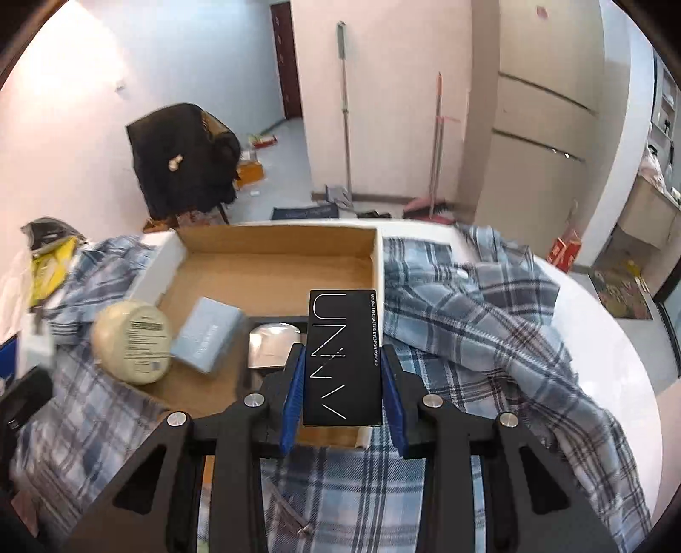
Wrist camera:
The image puts the spot at pixel <360, 447> at a depth of 124 mm.
The z-distance from the camera to the round cream jar at <132, 343> is 149 mm.
The distance of the spot at pixel <360, 447> from the light blue box at <209, 336> is about 144 mm.
In terms of distance to the camera, between the black UNNY box at <344, 357> and the light blue box at <209, 336> the larger belongs to the light blue box.
The camera is separated from the blue plaid cloth at <481, 323> by 177 mm.
The z-distance from the camera to the spot at pixel <197, 147> is 1051 mm.
The spot at pixel <387, 487> appears at a camera distance of 132 mm.
